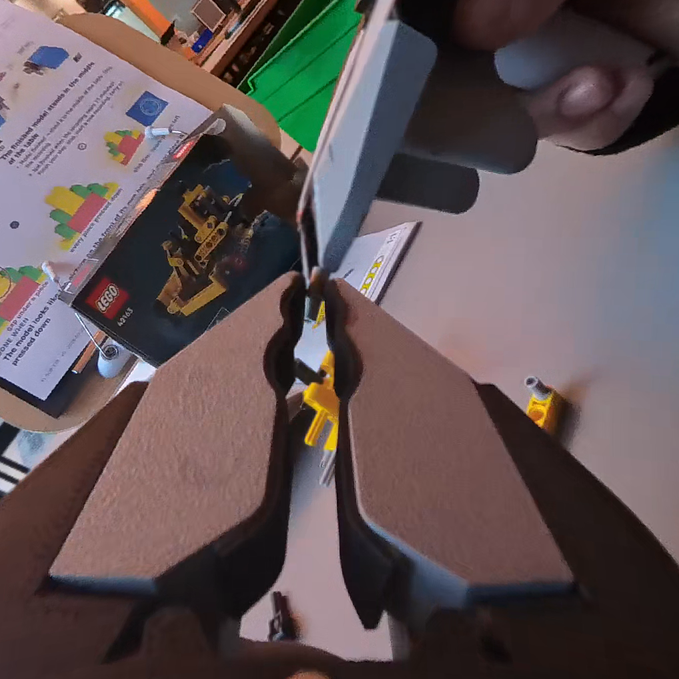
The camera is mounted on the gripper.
the spot at pixel column 251, row 365 farther than the spot at pixel column 173, row 533 by (cm):
3
the spot at pixel column 30, row 34 distance from the spot at pixel column 75, row 551 (cm):
55
nearer item, the spot at pixel column 30, row 34 vs the spot at pixel column 289, row 599:
spot at pixel column 289, row 599
estimated depth of the spot at pixel column 75, row 551 (cm):
7
larger camera distance the spot at pixel column 671, row 69 or the spot at pixel column 395, row 281:
spot at pixel column 395, row 281
distance the spot at pixel column 289, row 599 to the spot at pixel column 671, row 69 (cm):
25
